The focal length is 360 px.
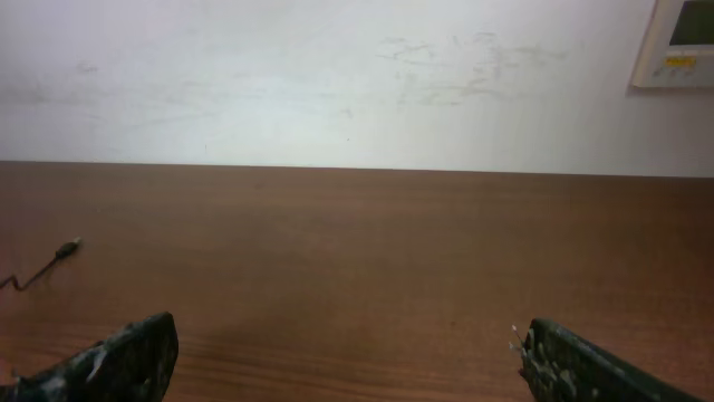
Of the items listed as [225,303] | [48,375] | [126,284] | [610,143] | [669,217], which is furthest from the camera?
[610,143]

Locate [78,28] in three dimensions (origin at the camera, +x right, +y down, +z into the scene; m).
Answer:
(-0.451, -0.283, 0.588)

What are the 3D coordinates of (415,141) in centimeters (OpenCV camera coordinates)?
(10.3, -9.9, 60.5)

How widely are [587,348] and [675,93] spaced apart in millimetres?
636

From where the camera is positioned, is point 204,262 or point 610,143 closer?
point 204,262

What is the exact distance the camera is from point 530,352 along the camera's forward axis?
3.60 inches

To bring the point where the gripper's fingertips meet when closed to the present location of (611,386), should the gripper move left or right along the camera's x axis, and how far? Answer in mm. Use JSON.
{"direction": "right", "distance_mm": 46}

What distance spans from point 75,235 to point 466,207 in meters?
0.53

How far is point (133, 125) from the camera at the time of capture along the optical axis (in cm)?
65.8

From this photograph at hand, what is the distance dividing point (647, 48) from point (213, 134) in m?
0.68

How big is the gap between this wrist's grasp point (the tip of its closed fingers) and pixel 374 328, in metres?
0.24

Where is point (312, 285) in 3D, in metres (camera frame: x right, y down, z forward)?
(-0.042, 0.087, 0.373)

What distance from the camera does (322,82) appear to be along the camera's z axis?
579 mm

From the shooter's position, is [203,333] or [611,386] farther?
[203,333]

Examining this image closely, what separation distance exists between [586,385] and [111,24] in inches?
29.29

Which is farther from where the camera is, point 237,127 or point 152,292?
point 237,127

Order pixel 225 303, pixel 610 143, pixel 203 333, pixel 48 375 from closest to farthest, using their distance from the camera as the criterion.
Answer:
pixel 48 375 < pixel 203 333 < pixel 225 303 < pixel 610 143

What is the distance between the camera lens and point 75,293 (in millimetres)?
374

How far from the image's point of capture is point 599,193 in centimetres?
53.0

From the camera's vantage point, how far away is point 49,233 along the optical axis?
18.85 inches

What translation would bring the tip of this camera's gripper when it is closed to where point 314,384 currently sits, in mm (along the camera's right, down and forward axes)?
(-30, 105, 179)

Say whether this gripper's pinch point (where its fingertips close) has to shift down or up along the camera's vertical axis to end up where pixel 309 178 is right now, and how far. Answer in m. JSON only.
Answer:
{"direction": "up", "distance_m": 0.073}

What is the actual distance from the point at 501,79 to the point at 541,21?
8.9cm

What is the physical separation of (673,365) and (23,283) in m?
0.62

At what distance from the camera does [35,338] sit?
1.054 ft

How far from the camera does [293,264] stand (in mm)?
407

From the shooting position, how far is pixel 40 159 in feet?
2.36
